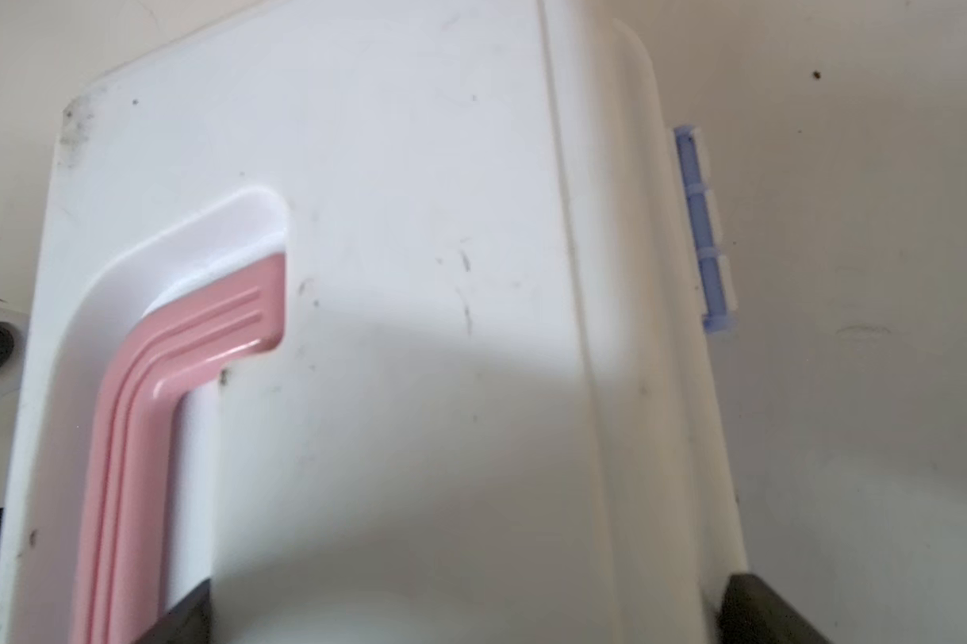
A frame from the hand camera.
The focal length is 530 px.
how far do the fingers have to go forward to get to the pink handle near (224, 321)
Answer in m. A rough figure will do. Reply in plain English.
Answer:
The along-axis distance from the fingertips to the pink handle works out to 0.03 m.
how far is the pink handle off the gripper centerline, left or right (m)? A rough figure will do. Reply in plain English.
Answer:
The side-to-side move that centers the gripper on the pink handle is 0.05 m to the left.
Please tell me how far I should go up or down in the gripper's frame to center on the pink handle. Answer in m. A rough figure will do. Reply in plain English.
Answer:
On the wrist cam picture, the pink handle is away from where the fingers aim, vertically, by 0.04 m up.
